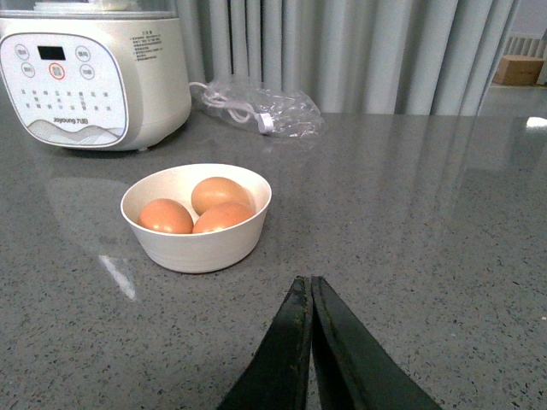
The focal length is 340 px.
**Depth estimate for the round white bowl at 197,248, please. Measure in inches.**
9.3 in

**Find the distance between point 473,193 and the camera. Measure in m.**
0.383 m

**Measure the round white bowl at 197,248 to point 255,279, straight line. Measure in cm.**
5.3 cm

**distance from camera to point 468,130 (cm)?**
58.4 cm

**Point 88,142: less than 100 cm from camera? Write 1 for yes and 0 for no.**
1

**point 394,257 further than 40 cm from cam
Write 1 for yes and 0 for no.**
0

